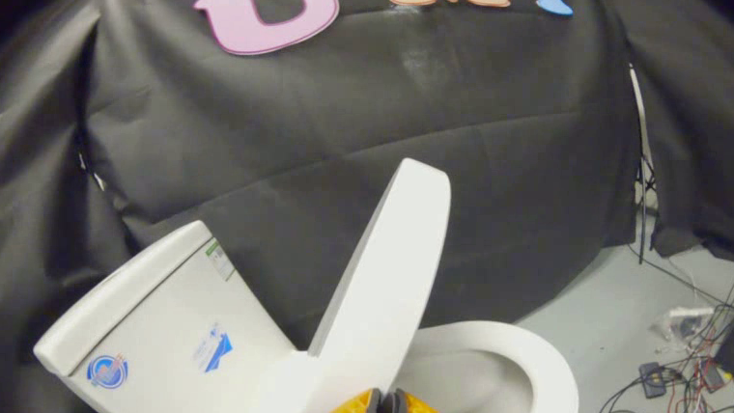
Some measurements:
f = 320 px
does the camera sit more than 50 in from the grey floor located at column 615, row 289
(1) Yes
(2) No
(2) No
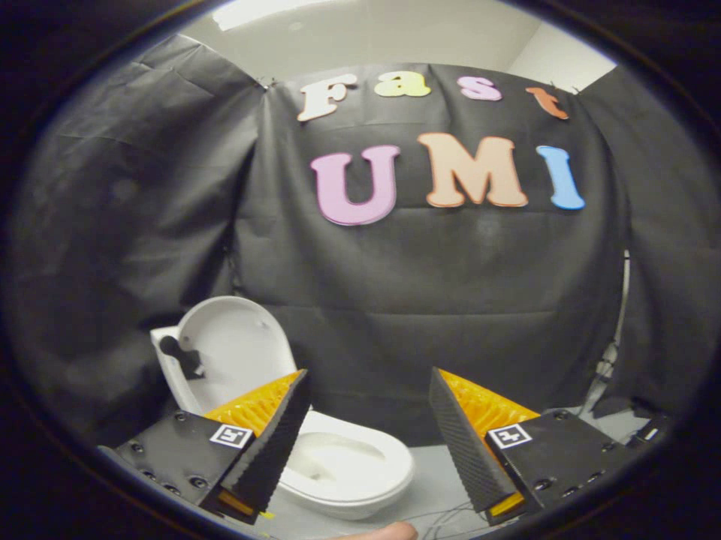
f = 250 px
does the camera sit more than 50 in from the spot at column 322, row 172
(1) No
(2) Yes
(1) No
